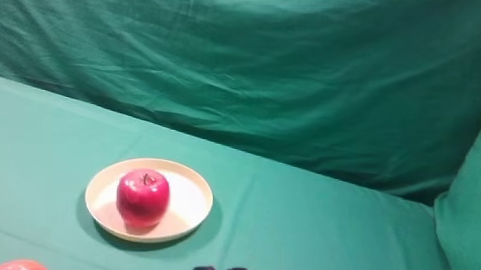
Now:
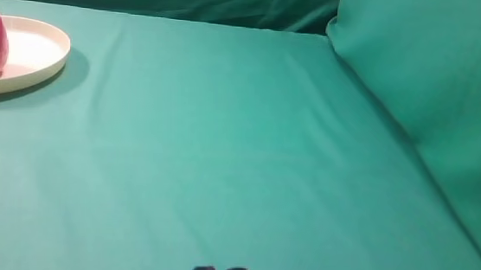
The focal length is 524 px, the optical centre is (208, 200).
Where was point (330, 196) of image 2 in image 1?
out of view
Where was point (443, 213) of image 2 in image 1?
out of view
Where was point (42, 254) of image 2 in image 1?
out of view
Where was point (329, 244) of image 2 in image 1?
out of view
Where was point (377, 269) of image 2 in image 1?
out of view
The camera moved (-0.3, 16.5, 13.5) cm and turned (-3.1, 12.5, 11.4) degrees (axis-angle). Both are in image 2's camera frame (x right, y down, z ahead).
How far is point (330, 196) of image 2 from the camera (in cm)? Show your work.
In image 1: out of view, so can't triangulate
Depth by eye ≈ 39.7 cm
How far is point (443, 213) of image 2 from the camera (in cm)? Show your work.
In image 1: out of view, so can't triangulate
Depth by eye ≈ 40.3 cm
